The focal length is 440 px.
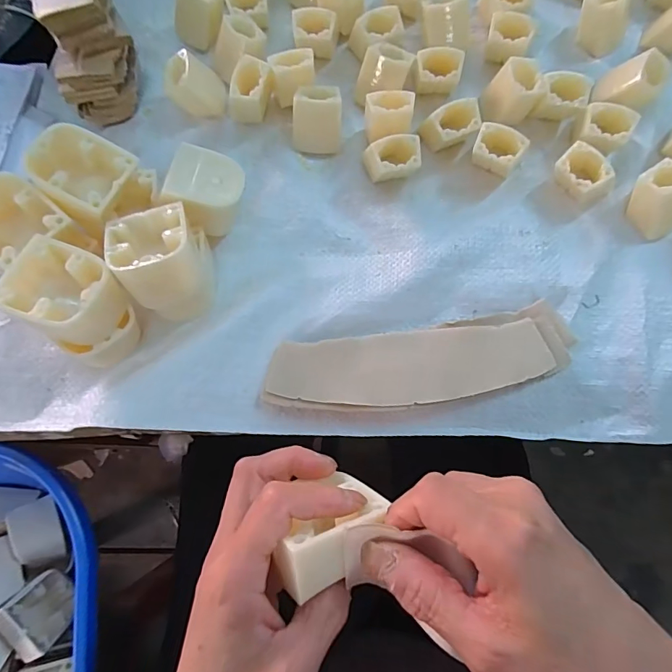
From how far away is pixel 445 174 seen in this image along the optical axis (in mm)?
346

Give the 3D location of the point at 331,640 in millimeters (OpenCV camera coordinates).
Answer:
(-2, 128, 184)

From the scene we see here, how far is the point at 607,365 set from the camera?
0.991 ft

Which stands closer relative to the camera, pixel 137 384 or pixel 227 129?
pixel 137 384

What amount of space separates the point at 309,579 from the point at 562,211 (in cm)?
30.8

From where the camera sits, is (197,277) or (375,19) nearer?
(197,277)

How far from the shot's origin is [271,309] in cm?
31.6

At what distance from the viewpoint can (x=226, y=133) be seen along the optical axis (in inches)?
14.53

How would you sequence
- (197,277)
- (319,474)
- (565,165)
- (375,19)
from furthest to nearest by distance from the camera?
(375,19) → (565,165) → (197,277) → (319,474)

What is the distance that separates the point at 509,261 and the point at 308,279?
14.7cm

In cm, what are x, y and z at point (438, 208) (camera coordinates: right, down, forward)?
(7.8, -9.6, 33.3)

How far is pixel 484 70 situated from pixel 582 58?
0.082m

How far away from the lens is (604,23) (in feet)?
1.180

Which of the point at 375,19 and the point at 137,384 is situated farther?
the point at 375,19

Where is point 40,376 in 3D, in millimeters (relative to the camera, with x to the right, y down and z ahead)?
(-206, 29, 306)

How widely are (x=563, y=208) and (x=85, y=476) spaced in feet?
3.460

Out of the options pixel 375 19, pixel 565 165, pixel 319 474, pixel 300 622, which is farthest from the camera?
pixel 375 19

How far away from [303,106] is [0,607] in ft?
1.562

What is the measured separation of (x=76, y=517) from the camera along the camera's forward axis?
36.9cm

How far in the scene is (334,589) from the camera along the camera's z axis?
19.1 cm

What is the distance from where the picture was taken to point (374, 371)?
0.294m

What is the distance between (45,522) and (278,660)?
342 mm

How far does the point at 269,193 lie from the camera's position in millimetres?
345
